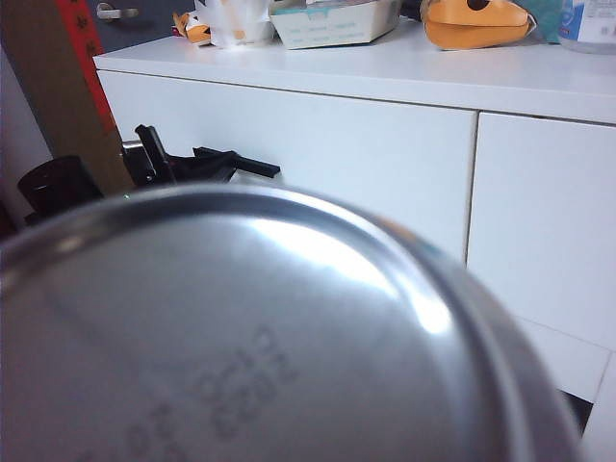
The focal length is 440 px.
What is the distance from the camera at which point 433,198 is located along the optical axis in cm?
39.7

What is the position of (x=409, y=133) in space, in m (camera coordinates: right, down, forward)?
(0.083, -0.083, 0.379)

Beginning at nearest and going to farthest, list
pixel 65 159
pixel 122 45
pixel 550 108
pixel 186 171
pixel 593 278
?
pixel 550 108
pixel 593 278
pixel 65 159
pixel 186 171
pixel 122 45

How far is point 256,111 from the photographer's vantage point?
49.1cm

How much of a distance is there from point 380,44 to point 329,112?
0.123 metres

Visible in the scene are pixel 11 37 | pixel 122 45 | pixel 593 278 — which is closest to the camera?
pixel 593 278

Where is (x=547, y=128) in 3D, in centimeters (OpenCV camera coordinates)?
(16.3, -7.0, 30.6)

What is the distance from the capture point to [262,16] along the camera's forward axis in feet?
1.764

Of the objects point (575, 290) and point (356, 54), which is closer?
point (575, 290)

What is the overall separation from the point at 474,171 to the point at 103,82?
583mm

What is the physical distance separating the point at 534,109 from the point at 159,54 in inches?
19.91

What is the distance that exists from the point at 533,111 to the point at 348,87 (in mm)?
158

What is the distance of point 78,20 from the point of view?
5.448 ft

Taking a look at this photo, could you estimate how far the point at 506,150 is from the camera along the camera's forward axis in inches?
13.09

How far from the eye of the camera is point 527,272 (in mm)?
374

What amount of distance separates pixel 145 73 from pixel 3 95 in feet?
4.476

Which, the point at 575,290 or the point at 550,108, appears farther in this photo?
the point at 575,290

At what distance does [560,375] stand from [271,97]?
0.392 metres

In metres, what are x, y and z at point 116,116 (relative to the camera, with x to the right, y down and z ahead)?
(-0.319, -0.183, 0.713)

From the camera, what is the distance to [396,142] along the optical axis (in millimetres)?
393

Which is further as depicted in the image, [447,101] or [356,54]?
[356,54]

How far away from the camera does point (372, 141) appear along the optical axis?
0.410 m

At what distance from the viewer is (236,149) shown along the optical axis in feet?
1.813
